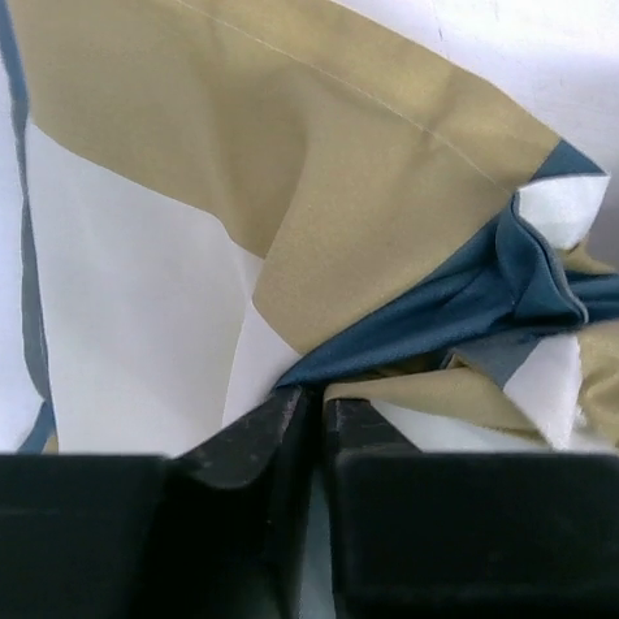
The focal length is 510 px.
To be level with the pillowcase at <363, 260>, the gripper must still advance 3 centimetres.
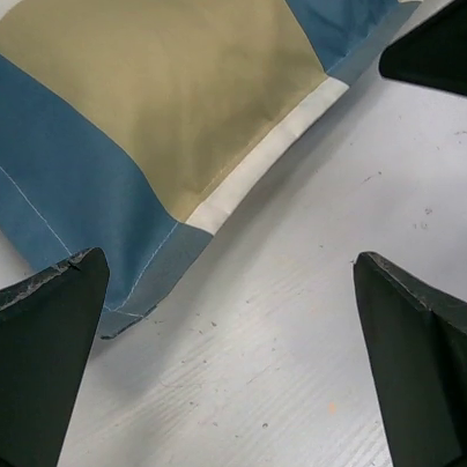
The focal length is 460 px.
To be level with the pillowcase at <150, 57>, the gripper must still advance 16 centimetres.
